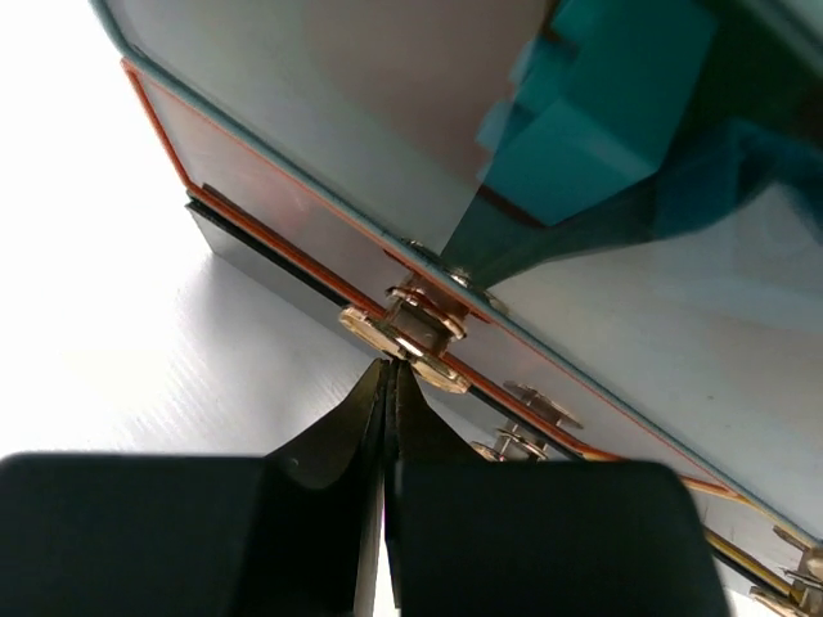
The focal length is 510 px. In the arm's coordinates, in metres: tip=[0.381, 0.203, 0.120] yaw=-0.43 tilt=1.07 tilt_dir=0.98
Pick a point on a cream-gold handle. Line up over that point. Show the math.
Cream-gold handle: at (409, 345)
Where the gripper would land: (340, 381)
Error right in the image ~ 0.001 m
Error up in the image ~ 0.006 m
Image right, in the arm's axes = (cos(yaw), sin(yaw)) = (cos(-0.43), sin(-0.43)) = (0.909, -0.417)
Image up, in the arm's axes = (-sin(yaw), cos(yaw)) = (0.417, 0.909)
Move = error right * image right + error up * image up = 0.001 * (0.909, -0.417) + 0.006 * (0.417, 0.909) = (0.003, 0.005) m
Goal = tip + move = (0.381, 0.203) + (0.003, 0.005) = (0.384, 0.208) m
Distance to move = sqrt(0.003**2 + 0.005**2) = 0.006 m
Lined up before moving (within 0.02 m)? 0.006 < 0.02, so yes
